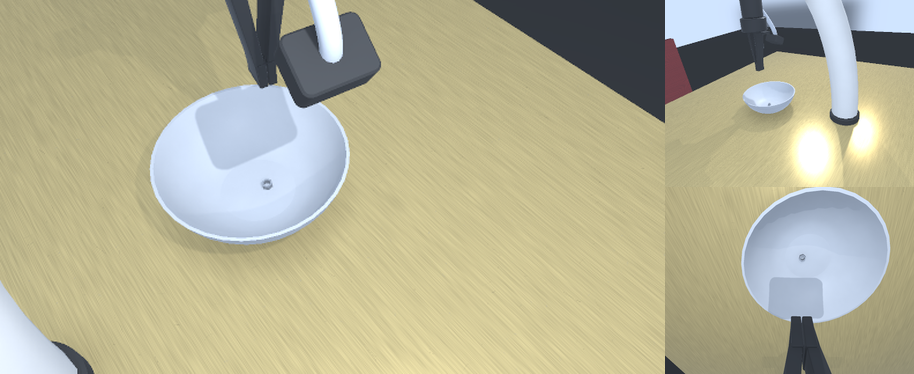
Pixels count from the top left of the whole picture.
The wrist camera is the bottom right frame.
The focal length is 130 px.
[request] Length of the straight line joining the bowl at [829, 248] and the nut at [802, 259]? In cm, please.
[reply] Going straight from the bowl at [829, 248] to the nut at [802, 259] covers 4.5 cm.
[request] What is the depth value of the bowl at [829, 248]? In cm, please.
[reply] The bowl at [829, 248] lies at roughly 20.7 cm from the camera.
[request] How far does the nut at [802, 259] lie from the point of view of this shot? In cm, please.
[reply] From the lens, the nut at [802, 259] is about 21.2 cm away.
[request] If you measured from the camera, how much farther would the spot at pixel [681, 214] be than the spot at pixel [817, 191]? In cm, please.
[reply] The spot at pixel [681, 214] sits deeper in the scene than the spot at pixel [817, 191], by 6.0 cm.
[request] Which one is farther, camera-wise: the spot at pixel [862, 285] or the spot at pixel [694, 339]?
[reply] From the camera's viewpoint, the farther of the spot at pixel [862, 285] and the spot at pixel [694, 339] is the spot at pixel [694, 339].
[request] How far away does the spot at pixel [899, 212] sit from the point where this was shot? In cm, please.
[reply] Looking through the camera, the spot at pixel [899, 212] is about 18.5 cm away.
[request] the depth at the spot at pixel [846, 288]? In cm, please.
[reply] Measured from the camera, the spot at pixel [846, 288] is 21.3 cm away.
